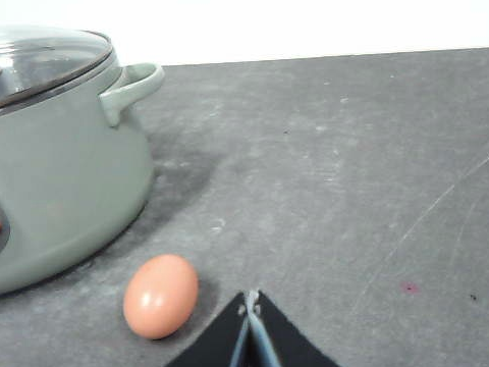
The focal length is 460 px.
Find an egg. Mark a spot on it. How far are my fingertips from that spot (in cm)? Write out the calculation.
Where the fingertips would meet: at (250, 303), depth ≈ 13.4 cm
Egg: at (161, 295), depth ≈ 27.6 cm
Forward = object depth - fingertip depth = 27.6 - 13.4 = 14.2 cm
Right of the fingertips ≈ -5.3 cm
Down from the fingertips ≈ 2.2 cm
Distance = √(forward² + right² + down²) = √(14.2² + (-5.3)² + 2.2²) = 15.3 cm
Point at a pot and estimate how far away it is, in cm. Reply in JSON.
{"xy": [9, 175], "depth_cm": 28.4}
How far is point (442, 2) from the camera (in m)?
0.657
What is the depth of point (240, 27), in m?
0.749
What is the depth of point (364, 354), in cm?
26.0
